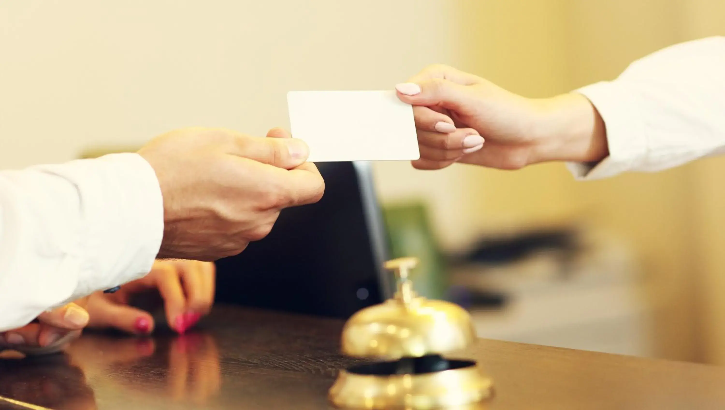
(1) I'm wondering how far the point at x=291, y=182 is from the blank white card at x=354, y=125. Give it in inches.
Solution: 2 inches
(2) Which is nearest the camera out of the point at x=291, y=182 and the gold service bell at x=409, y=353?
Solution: the gold service bell at x=409, y=353
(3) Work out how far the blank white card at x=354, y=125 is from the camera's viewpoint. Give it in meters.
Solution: 0.73 meters
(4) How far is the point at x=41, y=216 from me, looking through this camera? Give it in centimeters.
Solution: 65 centimeters
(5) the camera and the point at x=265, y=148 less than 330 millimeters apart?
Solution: no
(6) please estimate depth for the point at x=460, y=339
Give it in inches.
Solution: 23 inches
